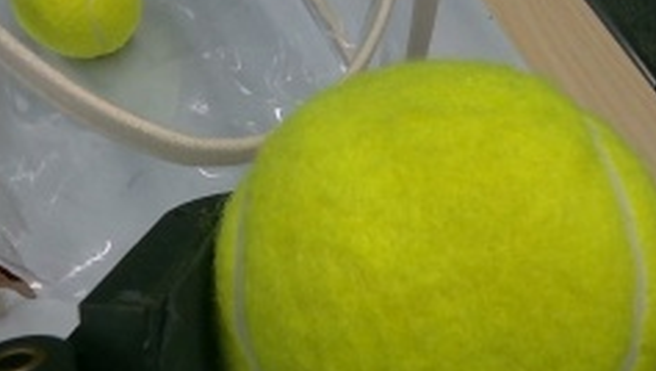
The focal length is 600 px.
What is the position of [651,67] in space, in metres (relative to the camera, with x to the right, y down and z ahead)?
(0.708, -0.258, 1.260)

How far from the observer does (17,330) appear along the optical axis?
0.306 metres

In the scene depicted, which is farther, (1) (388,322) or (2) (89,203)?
(2) (89,203)

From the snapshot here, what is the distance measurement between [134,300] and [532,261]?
46 millimetres

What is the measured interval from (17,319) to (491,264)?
0.302m

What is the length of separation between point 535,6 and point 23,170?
0.364 meters

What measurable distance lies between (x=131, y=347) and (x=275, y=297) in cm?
1.7

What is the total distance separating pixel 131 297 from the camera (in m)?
0.070

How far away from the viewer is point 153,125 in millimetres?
129

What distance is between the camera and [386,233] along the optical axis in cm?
6.9

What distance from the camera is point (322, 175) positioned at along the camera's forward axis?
0.075 metres

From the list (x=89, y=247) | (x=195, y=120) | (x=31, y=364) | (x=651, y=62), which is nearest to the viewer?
(x=31, y=364)

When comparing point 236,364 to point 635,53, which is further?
point 635,53

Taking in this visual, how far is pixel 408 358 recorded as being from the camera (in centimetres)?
6.7

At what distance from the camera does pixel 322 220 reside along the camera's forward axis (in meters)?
0.073

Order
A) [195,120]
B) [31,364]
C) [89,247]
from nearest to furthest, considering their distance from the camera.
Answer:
[31,364] → [89,247] → [195,120]

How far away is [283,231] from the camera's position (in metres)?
0.076

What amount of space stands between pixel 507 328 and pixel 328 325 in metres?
0.021

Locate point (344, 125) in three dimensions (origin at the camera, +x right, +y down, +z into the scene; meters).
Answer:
(0.002, -0.008, 0.079)

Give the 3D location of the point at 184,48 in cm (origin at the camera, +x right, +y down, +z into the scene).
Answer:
(-8.9, -8.5, 38.6)

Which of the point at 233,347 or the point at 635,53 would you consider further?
the point at 635,53

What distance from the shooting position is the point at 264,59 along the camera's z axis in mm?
388
